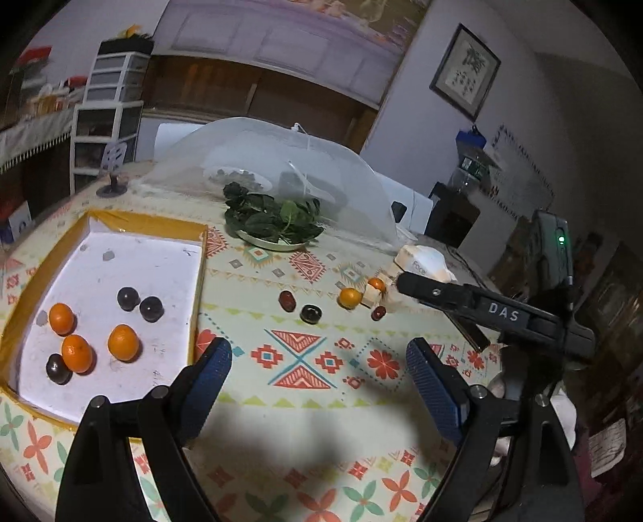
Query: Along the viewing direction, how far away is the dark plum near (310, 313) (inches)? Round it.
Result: It's 13 inches away.
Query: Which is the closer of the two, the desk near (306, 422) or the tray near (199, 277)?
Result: The desk is closer to the camera.
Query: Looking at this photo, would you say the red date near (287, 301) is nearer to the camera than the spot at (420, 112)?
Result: yes
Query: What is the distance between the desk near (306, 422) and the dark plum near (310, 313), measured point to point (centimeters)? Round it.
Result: About 15 centimeters, straight-line.
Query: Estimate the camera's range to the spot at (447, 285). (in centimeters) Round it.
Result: It's about 17 centimeters away.
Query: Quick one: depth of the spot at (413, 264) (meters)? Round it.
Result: Close to 0.57 meters.
